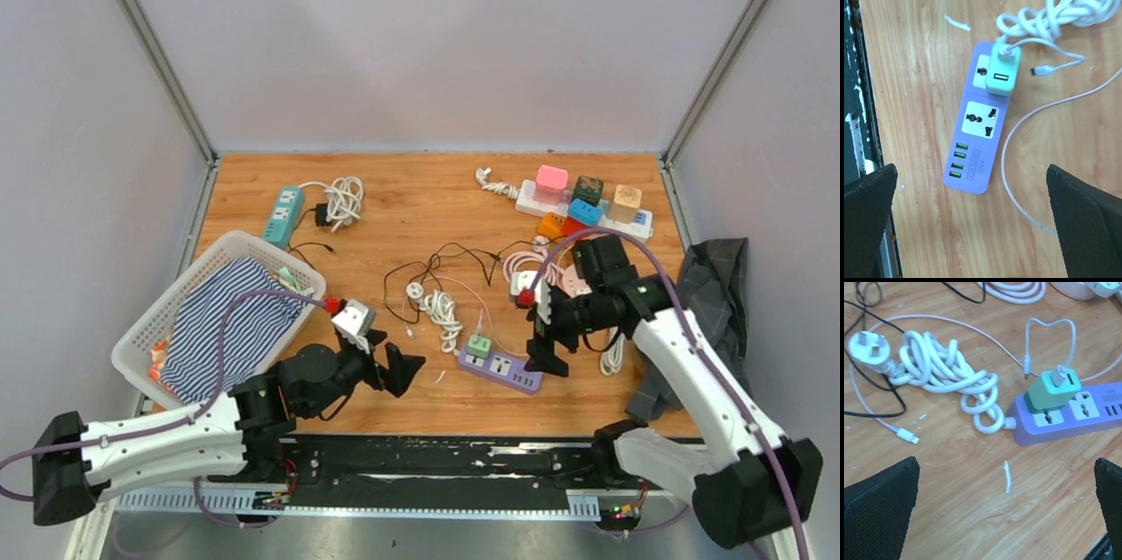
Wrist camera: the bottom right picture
(1) Which one's nearer, the thin white lead at (1051, 324) or the strip at (1083, 420)?
Solution: the strip
(2) What distance separates the three-pin plug at (869, 348) from the camera, in centimeters?
Solution: 27.7 centimetres
(3) Estimate depth: the spot at (1015, 359). [centimeters]
Solution: 37.1 centimetres
(4) Tell me the distance between the camera and the spot at (1065, 416). [centimeters]
Solution: 31.5 centimetres
(5) How long would a straight line from the strip at (1083, 420) to the spot at (1065, 416) be, in centimeters?
Solution: 2.4 centimetres
(6) Any idea how far the three-pin plug at (869, 348) is from the thin white lead at (1051, 324), in centimeters?
Solution: 24.9 centimetres
(7) Please report the distance between the lens and the spot at (1061, 344). [centimeters]
Solution: 40.6 centimetres
